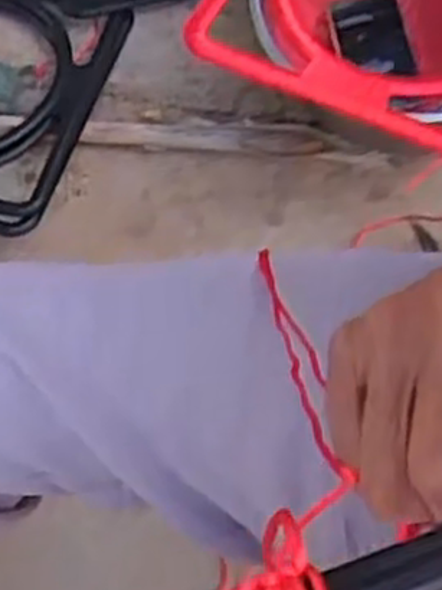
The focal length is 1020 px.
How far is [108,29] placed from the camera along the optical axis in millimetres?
1127

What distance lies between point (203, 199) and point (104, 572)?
0.378 meters

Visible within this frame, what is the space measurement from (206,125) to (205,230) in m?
0.111

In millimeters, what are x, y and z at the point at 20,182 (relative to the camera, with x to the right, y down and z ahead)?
(-209, -119, 1071)

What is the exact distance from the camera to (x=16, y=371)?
1.708 ft

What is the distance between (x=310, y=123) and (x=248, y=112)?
7.2 centimetres

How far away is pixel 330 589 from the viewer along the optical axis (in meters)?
0.217

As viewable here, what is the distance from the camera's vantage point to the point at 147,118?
107.0cm

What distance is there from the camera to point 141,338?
51.0 centimetres

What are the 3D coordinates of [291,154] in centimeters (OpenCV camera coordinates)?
(7.1, -14.2, 102.8)

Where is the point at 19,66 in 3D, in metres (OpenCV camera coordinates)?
(-0.222, -0.252, 1.122)

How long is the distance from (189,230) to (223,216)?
38mm

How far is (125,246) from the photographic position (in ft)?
3.346

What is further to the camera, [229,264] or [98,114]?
[98,114]

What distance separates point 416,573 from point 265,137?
83.9 cm

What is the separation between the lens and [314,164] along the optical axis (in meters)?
1.025

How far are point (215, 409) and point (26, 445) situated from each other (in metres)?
0.109

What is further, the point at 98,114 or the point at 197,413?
the point at 98,114

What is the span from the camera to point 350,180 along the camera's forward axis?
1.026 meters

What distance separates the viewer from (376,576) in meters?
0.221
